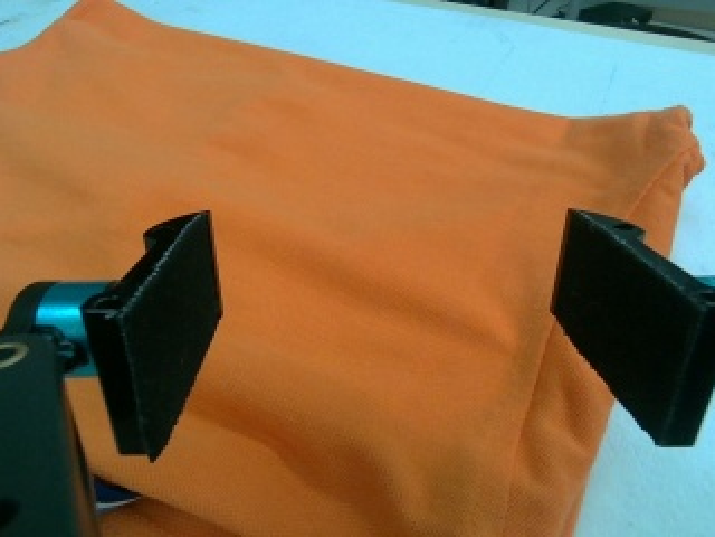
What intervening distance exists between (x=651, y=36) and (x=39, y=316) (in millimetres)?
440

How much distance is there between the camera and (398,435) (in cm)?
13.8

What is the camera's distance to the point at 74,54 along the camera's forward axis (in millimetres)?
344

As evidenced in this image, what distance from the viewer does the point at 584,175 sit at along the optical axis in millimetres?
220

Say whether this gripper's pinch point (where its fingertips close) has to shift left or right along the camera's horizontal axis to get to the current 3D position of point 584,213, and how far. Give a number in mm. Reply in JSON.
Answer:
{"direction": "right", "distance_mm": 42}

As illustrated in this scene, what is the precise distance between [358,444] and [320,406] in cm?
1.6

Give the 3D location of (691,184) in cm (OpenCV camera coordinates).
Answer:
(16.8, -4.2, 24.6)

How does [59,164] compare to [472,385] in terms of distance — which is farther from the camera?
[59,164]

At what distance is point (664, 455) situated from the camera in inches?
5.97

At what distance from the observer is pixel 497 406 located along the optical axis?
0.14 meters

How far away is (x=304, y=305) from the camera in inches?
6.98

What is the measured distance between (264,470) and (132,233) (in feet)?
0.42

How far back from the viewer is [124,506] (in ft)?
0.46

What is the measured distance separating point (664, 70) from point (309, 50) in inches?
9.72

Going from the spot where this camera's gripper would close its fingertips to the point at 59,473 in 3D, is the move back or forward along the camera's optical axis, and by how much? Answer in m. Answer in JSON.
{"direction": "back", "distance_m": 0.066}

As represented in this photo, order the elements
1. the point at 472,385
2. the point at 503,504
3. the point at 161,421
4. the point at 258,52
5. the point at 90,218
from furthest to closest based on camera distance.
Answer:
1. the point at 258,52
2. the point at 90,218
3. the point at 472,385
4. the point at 503,504
5. the point at 161,421

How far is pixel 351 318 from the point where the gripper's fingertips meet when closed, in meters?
0.06

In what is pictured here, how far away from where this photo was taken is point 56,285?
8.3cm

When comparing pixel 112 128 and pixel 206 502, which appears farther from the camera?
pixel 112 128

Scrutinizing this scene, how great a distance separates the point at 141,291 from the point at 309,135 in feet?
0.69

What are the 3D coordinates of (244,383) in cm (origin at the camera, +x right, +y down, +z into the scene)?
(-3.5, 3.6, 15.0)

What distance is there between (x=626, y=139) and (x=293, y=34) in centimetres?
26.6

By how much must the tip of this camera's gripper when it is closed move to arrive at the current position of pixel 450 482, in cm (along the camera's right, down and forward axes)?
(1.8, 5.0, 1.6)

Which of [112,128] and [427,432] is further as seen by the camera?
[112,128]

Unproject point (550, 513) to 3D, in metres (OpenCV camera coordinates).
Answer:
(0.049, 0.062, 0.122)

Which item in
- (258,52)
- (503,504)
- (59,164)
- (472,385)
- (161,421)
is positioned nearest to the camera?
(161,421)

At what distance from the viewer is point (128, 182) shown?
0.24 metres
